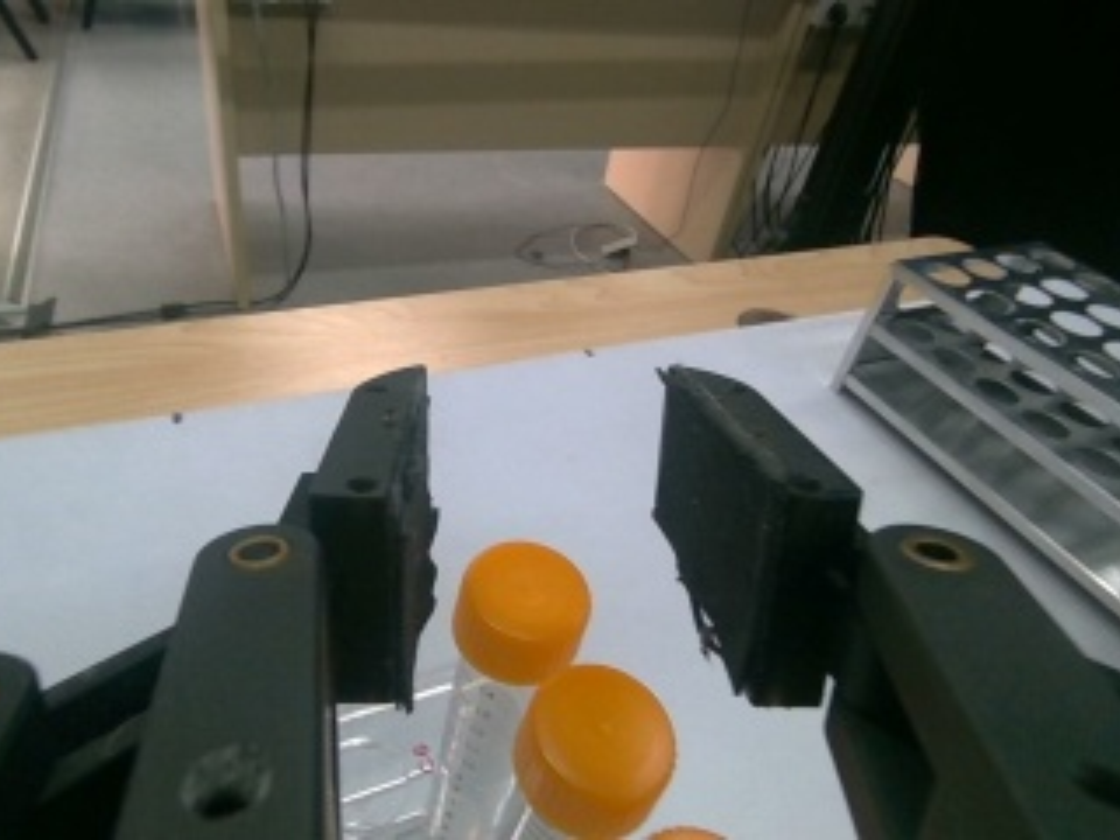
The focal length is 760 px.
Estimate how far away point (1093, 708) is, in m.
0.051
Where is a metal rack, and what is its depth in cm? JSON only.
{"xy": [1034, 372], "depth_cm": 31.1}
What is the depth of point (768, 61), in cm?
153.9
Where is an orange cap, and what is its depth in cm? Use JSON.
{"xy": [596, 740], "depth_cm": 10.0}
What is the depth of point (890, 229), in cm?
145.1
